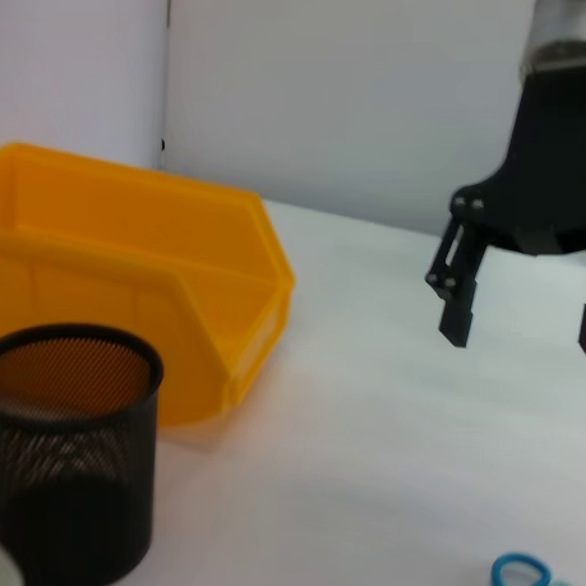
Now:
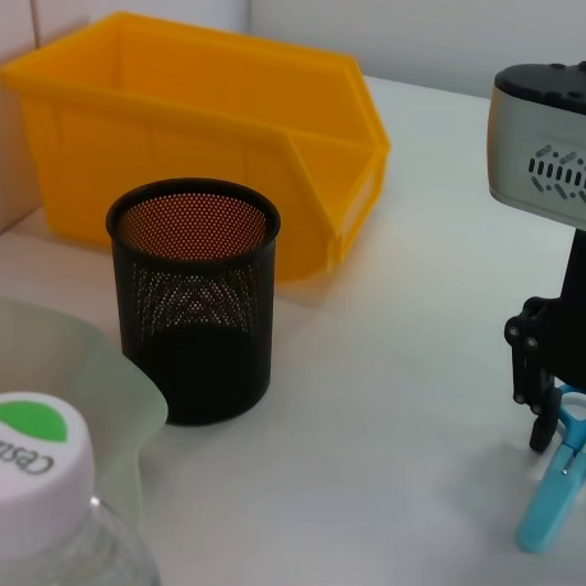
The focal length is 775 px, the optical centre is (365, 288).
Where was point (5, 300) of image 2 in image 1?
out of view
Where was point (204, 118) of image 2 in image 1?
[92, 257]
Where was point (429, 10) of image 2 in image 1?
[341, 144]
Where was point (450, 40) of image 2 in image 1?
[361, 171]
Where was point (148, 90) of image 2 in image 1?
[43, 221]
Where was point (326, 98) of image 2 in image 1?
[228, 233]
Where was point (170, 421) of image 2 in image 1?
out of view
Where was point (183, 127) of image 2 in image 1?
[68, 266]
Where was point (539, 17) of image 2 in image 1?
[445, 153]
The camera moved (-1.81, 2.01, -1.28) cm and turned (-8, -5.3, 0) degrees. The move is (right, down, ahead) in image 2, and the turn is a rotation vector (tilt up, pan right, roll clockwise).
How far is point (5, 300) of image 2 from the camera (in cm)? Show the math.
Match in image 1: out of view, so can't triangulate
Estimated depth: about 39.0 cm
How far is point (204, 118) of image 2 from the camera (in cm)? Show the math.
Match in image 1: (92, 257)
Lens distortion: small
Corrected for the turn = (92, 257) rotated by (8, 5.3, 0) degrees = (167, 150)
Parallax in x = 167 - 204 = -37 px
Pixels from centre = 167 - 365 = -198 px
Depth = (focal length * move right - pixels from centre * move ahead) / parallax = (775 * (-1.81) - (-198) * (-1.28)) / (-37) = (-1402.75 - 253.44) / (-37) = -1656.19 / (-37) = 44.8 cm
